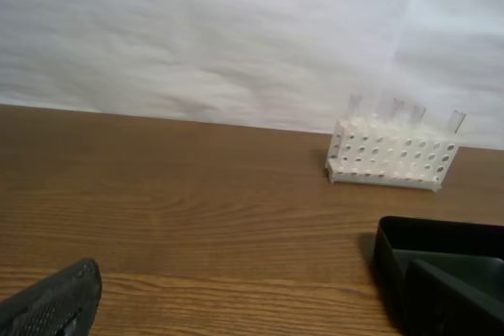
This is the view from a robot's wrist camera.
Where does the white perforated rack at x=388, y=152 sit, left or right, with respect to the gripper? The lateral correction needed for the white perforated rack at x=388, y=152 is to the right.
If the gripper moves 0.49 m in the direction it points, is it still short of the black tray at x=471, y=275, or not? No.
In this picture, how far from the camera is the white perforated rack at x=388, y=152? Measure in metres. The depth at the white perforated rack at x=388, y=152 is 0.469 m.
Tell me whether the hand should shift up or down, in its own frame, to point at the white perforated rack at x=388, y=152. In the gripper frame, the vertical direction toward the white perforated rack at x=388, y=152 is down.
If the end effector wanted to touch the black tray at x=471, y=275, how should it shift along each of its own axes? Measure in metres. The hand-frame displacement from the fingertips to the black tray at x=471, y=275 is 0.238 m to the right, 0.192 m down and 0.198 m forward.
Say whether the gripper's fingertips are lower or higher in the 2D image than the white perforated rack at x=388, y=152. The gripper's fingertips are lower in the 2D image.
